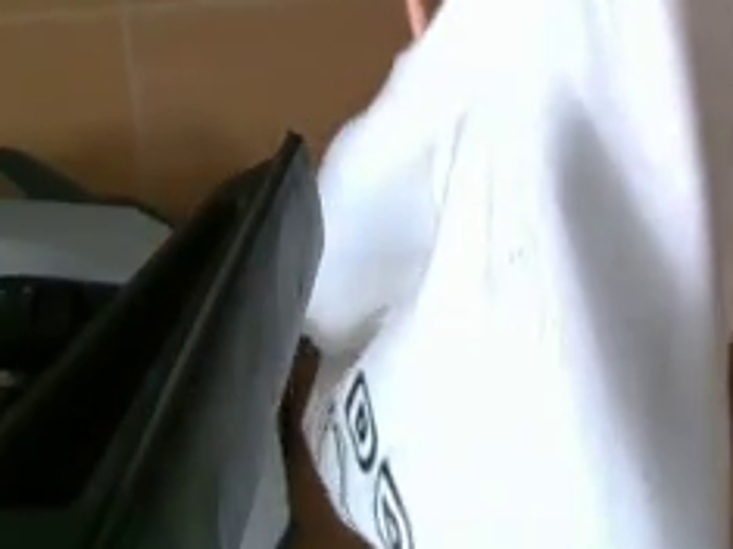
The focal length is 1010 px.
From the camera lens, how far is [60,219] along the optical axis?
1109 mm

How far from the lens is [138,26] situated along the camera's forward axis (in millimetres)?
1361

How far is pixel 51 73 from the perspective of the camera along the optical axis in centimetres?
134.8

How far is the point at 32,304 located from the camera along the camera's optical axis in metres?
1.101

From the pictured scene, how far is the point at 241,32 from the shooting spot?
136.0 centimetres

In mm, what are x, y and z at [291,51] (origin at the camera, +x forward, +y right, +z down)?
(1356, -92, -290)

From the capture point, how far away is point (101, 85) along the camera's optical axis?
134.6 cm

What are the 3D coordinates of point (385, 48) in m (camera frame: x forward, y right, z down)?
(1.363, 0.027, -0.301)

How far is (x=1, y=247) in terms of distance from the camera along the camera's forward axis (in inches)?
42.11

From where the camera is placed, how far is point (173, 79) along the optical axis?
1348 millimetres

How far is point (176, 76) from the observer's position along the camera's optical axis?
4.425 feet
